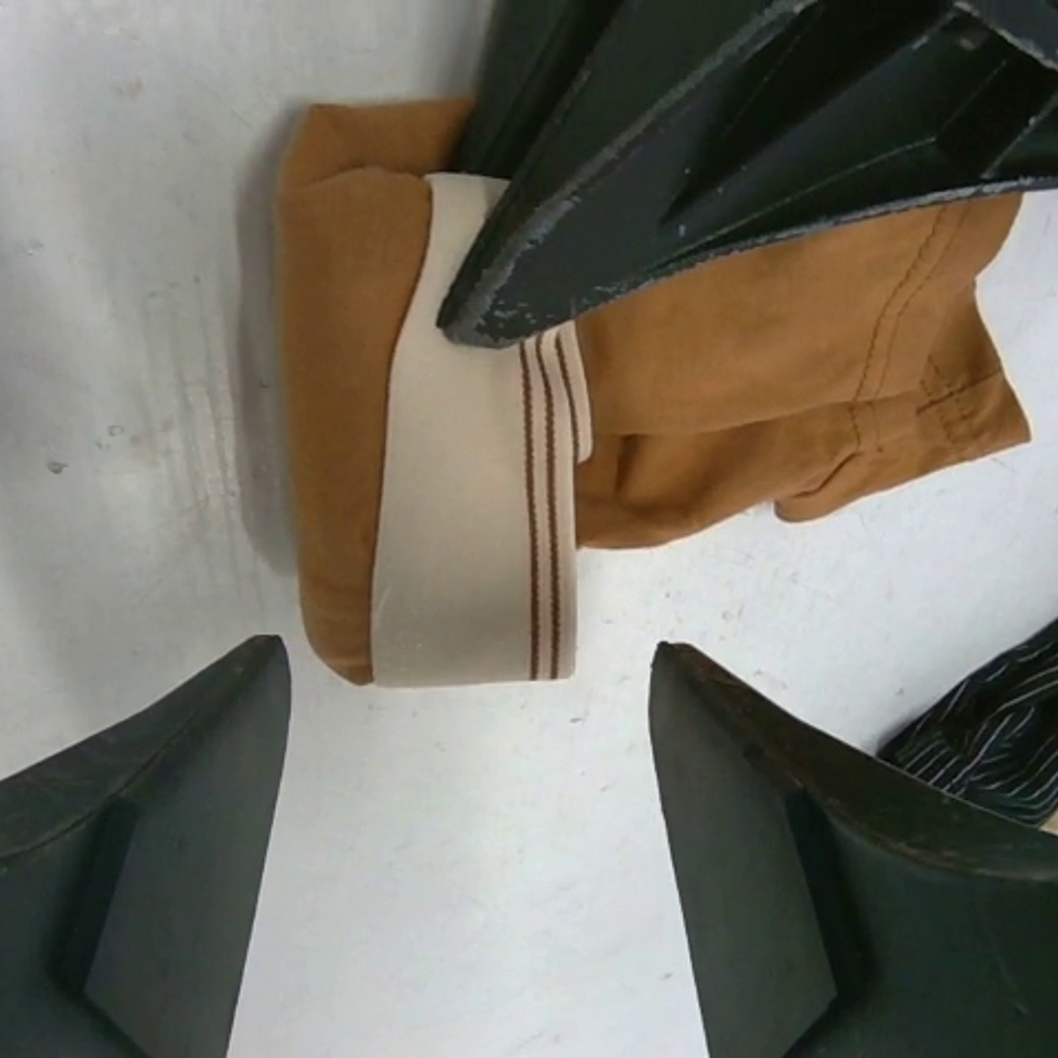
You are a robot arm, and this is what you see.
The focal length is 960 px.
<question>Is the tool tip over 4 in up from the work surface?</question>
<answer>Nope.</answer>
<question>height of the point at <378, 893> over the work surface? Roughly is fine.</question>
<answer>~0 in.</answer>
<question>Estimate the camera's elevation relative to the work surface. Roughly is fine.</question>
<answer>~6 in.</answer>
